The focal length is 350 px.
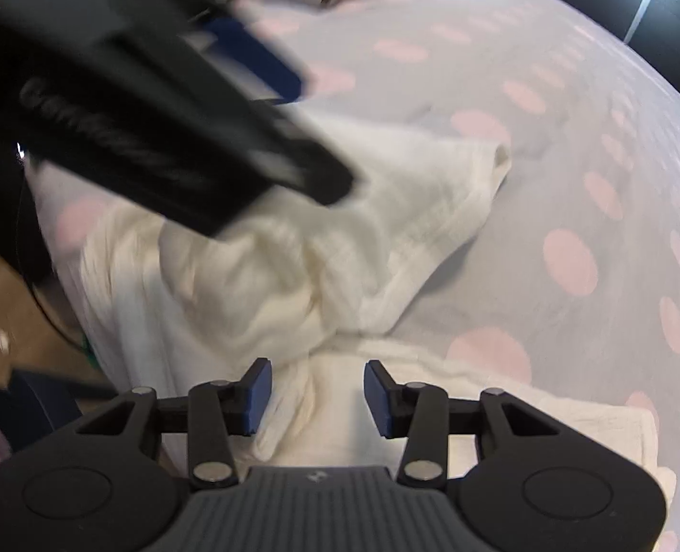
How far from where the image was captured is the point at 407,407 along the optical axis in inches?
3.84

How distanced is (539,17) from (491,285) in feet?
3.17

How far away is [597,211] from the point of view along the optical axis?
0.37m

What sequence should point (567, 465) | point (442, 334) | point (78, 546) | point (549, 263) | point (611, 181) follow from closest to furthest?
point (78, 546) < point (567, 465) < point (442, 334) < point (549, 263) < point (611, 181)

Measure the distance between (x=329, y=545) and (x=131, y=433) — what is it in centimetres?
4.9

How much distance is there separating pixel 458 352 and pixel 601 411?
168 millimetres

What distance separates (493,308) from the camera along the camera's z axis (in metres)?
0.29

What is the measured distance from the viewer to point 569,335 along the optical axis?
291mm

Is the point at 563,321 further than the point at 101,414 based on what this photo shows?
Yes

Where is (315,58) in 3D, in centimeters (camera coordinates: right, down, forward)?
(-3.0, -30.7, 43.8)

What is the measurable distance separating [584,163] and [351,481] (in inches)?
21.13

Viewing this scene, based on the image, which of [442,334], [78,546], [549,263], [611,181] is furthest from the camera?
[611,181]

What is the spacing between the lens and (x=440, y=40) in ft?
1.67

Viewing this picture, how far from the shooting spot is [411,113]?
0.40 m

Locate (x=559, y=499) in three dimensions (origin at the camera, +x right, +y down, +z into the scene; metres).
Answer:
(0.039, 0.038, 0.044)

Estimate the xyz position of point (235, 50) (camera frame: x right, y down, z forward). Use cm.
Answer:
(-4.9, -11.1, 14.6)

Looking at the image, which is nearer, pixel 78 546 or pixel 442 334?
pixel 78 546

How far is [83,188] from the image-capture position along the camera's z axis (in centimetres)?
30.6

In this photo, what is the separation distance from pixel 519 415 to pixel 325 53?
1.689 ft

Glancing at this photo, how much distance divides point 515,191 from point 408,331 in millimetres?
215

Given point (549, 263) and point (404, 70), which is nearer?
point (549, 263)

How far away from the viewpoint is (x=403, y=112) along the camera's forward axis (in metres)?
0.40

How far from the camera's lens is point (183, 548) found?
0.04 meters
